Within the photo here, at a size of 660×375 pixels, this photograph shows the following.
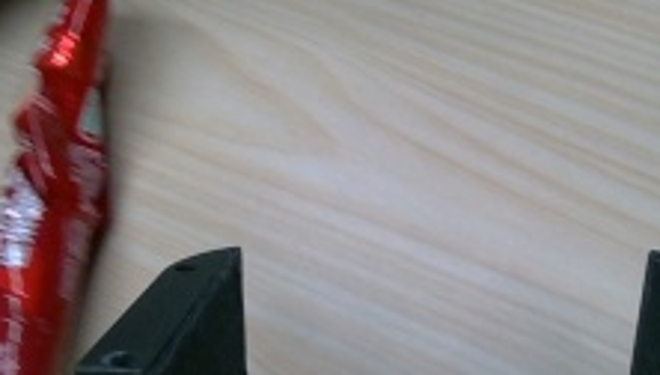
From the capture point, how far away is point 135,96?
0.609 ft

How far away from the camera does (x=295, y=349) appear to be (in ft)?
0.451

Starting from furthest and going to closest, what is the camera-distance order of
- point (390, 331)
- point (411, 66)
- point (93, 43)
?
point (411, 66) → point (93, 43) → point (390, 331)

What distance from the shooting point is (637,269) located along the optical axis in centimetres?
14.5

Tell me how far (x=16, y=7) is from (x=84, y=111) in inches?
2.90

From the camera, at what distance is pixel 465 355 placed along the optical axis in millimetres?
134

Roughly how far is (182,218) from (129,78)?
2.08 inches

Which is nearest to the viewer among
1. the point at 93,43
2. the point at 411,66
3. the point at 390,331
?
the point at 390,331

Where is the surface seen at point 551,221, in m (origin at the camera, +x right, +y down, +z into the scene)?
(0.054, 0.008, 0.154)

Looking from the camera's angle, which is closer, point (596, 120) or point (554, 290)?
point (554, 290)

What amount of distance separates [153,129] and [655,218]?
13.1 centimetres

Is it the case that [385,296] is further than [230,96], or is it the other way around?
[230,96]

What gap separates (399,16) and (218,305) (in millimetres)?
139

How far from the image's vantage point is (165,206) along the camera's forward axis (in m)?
0.162

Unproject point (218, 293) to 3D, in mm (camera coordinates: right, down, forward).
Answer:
(-14, 14, 85)

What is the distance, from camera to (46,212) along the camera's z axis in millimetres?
140

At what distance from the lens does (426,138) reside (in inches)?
6.75

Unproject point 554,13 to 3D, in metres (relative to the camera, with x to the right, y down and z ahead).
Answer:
(0.069, -0.053, 0.199)

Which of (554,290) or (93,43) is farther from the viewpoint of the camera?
(93,43)

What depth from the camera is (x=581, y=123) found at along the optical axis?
0.173m

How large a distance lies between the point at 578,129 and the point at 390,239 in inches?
2.44

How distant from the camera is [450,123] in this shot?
0.174m

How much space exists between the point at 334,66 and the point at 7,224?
0.313ft
